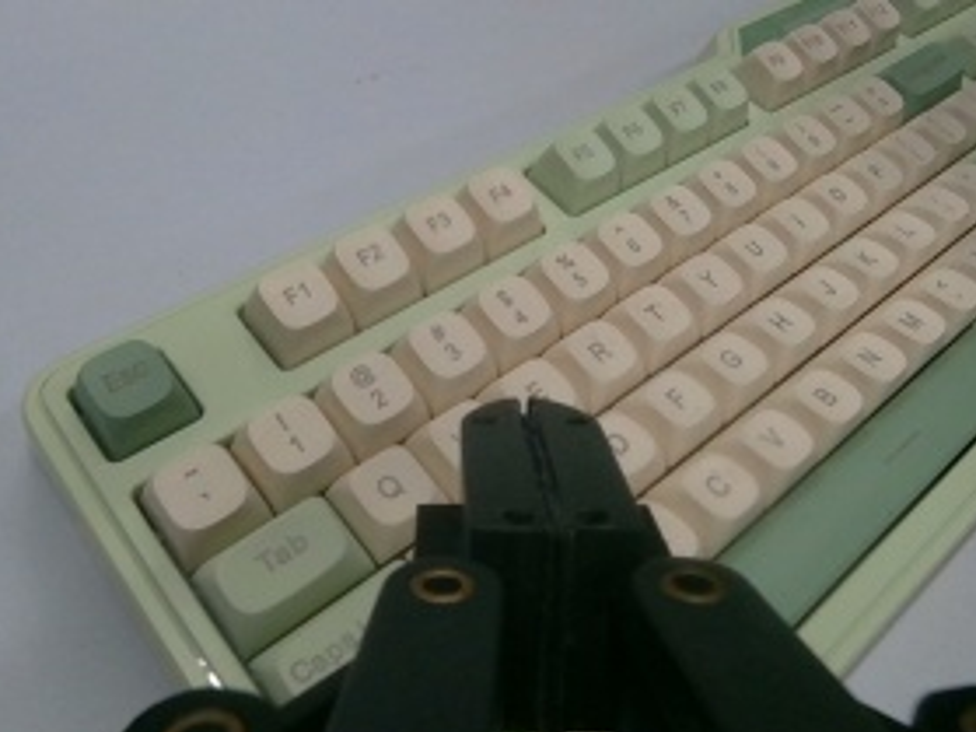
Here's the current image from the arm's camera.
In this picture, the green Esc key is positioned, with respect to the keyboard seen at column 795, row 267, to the left.
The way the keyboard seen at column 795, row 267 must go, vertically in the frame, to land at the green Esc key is down.
